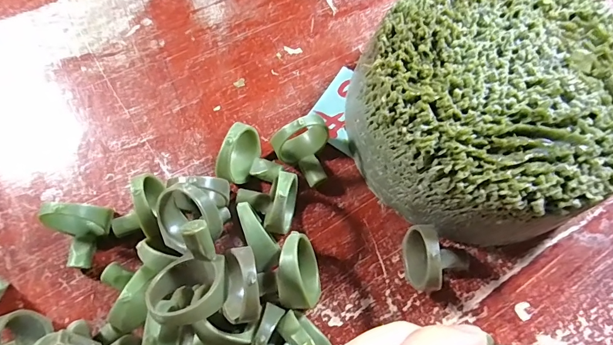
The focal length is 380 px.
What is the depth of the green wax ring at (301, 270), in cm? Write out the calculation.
Edge pixels: (292, 231), (302, 309)
Physical span ≈ 2.9 cm
Apparent span = √((302 − 292)² + (309 − 231)²) = 79 px
Distance = focal length × physical span ÷ apparent span = 380 × 2.9 ÷ 79 = 13.9 cm
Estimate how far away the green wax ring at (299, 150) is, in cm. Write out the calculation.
Edge pixels: (311, 113), (311, 187)
Physical span ≈ 3.0 cm
Apparent span = 187 − 113 = 74 px
Distance = focal length × physical span ÷ apparent span = 380 × 3.0 ÷ 74 = 15.4 cm
